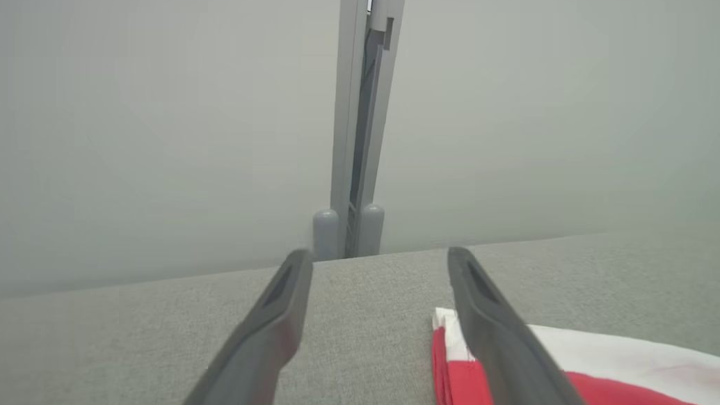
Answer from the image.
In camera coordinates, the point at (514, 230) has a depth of 65.8 cm.
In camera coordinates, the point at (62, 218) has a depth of 43.9 cm.
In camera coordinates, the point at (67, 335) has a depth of 19.4 cm.
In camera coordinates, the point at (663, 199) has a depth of 69.1 cm.
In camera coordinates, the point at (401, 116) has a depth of 47.1 cm.
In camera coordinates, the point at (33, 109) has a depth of 36.1 cm.
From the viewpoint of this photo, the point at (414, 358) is 19.2 cm away.
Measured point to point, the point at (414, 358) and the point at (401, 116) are 34.7 cm apart.
